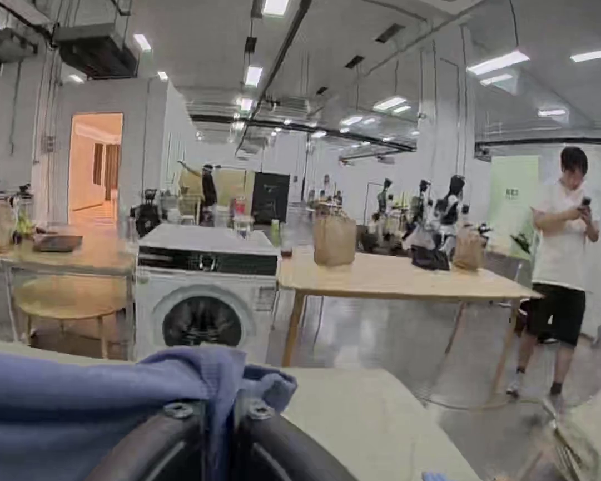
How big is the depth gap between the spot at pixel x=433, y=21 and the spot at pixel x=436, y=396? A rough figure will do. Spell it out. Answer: three hundred sixty-two centimetres
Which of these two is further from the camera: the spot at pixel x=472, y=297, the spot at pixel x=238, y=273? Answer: the spot at pixel x=472, y=297
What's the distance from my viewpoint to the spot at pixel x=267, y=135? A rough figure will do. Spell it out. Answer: seven hundred eighty-four centimetres
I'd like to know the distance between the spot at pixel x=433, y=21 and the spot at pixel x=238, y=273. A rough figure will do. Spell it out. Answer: seven hundred thirteen centimetres
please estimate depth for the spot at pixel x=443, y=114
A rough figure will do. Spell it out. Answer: five hundred seventy-six centimetres
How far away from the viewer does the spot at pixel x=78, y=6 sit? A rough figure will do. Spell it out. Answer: three hundred ninety-two centimetres
